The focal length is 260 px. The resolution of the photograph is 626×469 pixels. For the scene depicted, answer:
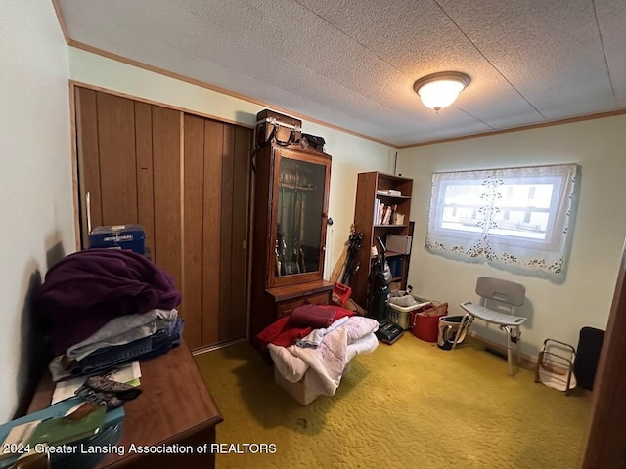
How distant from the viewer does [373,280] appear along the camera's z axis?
3.01 meters

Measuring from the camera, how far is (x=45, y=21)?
42.0 inches

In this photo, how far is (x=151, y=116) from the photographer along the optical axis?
187 cm

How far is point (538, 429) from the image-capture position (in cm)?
171

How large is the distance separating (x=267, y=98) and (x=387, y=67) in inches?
42.1

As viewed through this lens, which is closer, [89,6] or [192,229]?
[89,6]

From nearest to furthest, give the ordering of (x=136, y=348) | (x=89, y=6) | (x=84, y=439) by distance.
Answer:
(x=84, y=439) → (x=136, y=348) → (x=89, y=6)

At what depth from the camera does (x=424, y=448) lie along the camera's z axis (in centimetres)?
153

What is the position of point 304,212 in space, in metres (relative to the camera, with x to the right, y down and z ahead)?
(-0.08, -0.22, 2.53)

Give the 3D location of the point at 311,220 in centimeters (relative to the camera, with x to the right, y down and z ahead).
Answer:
(-1, -14, 256)

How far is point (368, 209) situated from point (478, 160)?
51.8 inches

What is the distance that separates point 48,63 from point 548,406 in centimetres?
365

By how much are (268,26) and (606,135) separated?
2800 mm

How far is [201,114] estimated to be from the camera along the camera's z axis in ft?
6.75

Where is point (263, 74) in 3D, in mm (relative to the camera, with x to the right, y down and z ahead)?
(-355, -1150, 1838)

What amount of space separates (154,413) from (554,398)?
2803 mm

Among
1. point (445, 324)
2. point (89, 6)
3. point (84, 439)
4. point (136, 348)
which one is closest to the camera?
point (84, 439)

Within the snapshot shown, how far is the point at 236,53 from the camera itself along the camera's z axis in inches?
62.7

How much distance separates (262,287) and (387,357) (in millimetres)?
1370

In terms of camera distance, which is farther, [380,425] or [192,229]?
[192,229]

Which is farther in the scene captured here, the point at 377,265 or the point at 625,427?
the point at 377,265

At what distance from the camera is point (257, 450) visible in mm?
1457

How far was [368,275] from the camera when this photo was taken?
308 centimetres
